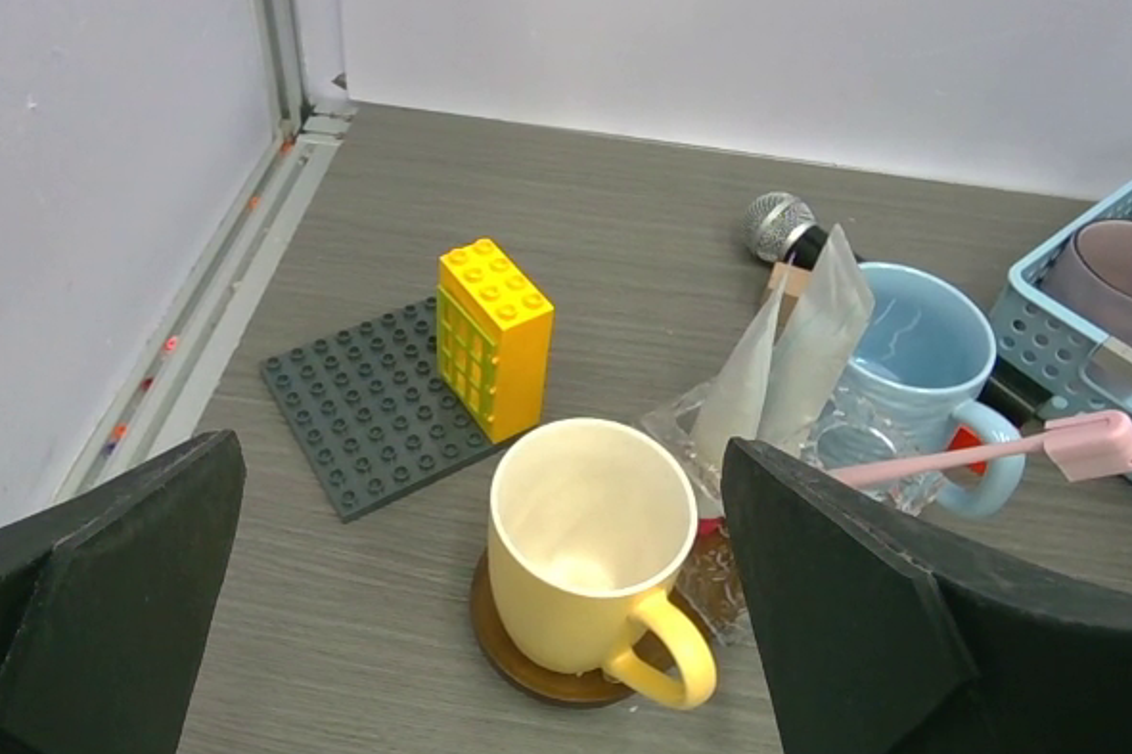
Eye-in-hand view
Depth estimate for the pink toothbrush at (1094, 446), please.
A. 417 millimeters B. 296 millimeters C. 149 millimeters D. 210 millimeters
B
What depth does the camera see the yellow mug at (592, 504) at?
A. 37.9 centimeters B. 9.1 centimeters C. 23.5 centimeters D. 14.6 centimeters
A
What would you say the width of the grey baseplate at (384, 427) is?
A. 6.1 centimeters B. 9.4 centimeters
B
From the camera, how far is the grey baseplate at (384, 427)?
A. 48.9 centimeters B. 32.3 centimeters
A
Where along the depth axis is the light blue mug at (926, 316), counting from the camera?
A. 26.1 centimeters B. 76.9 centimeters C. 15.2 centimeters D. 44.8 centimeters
D
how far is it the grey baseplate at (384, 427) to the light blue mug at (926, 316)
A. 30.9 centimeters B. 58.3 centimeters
A
